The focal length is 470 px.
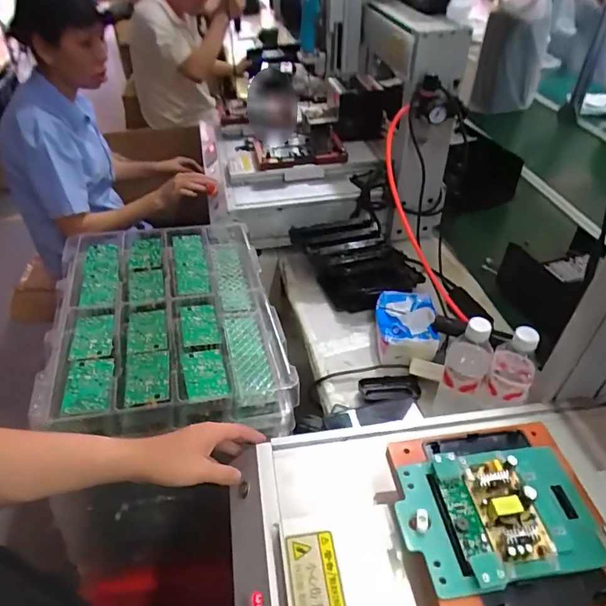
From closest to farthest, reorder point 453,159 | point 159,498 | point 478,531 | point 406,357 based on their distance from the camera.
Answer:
1. point 478,531
2. point 159,498
3. point 406,357
4. point 453,159

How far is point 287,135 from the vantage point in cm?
127.9

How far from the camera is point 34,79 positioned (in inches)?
44.97

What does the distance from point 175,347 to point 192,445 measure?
239 mm

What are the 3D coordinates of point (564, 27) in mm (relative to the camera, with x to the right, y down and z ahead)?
(1252, -1318, 2263)

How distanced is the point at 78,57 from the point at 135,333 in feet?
2.39

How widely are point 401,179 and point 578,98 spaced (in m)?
1.17

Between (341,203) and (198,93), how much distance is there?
110.6 centimetres

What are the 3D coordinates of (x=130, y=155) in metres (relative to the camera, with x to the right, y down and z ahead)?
(-0.754, -0.644, 2.074)

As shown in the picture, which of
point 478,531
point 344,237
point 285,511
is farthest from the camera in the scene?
point 344,237

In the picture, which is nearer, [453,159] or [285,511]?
[285,511]

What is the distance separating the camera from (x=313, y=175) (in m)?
1.17

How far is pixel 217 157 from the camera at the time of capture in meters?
1.28

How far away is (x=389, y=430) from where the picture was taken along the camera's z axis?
2.138 feet

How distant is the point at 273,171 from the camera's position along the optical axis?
3.767ft

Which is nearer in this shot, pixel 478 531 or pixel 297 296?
pixel 478 531

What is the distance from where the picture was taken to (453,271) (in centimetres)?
116.2

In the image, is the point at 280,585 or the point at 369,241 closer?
the point at 280,585

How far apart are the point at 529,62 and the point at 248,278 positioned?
4.591 ft

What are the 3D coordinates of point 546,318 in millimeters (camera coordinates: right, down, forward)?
(519, 33, 1012)

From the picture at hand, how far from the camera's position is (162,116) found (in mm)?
1984

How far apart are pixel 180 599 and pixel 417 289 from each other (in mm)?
816

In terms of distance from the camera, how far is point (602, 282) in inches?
21.60
